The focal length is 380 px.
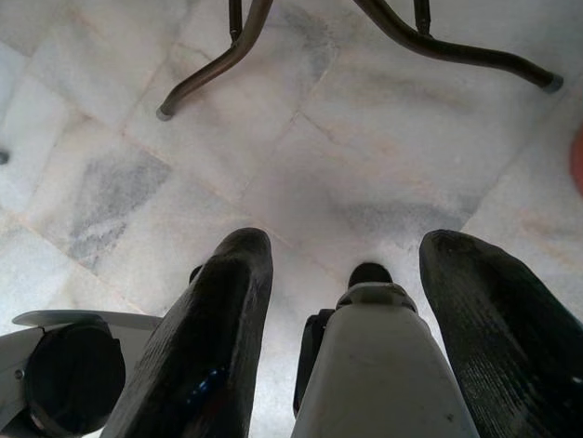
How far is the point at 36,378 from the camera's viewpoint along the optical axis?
0.276 metres

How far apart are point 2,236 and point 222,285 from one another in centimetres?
89.8

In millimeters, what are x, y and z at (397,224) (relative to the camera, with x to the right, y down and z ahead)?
(169, 9, 598)

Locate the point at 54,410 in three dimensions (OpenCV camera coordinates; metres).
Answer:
(-0.178, 0.144, 0.281)

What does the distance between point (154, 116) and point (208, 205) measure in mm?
203

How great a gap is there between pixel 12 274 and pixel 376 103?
2.527 ft

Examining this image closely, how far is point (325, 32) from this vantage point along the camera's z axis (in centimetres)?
63.5

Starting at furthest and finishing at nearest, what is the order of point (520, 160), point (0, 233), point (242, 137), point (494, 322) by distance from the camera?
point (0, 233) > point (242, 137) > point (520, 160) > point (494, 322)

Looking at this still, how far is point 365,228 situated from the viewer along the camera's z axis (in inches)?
23.92

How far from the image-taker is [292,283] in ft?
2.050

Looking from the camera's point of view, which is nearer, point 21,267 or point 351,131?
point 351,131

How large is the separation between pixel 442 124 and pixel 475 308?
58.4 cm

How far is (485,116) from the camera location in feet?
1.909

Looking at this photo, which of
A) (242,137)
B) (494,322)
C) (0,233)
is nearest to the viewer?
(494,322)

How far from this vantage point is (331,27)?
2.078 feet

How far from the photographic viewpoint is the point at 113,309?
2.257ft

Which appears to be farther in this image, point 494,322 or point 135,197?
point 135,197

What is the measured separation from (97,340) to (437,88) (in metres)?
0.579

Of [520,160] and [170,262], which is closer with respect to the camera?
[520,160]

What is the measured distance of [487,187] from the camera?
577 mm

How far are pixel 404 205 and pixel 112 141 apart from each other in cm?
54.8

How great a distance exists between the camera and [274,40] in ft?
2.142

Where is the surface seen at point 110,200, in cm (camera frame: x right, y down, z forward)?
(-34.3, -3.5, 70.5)
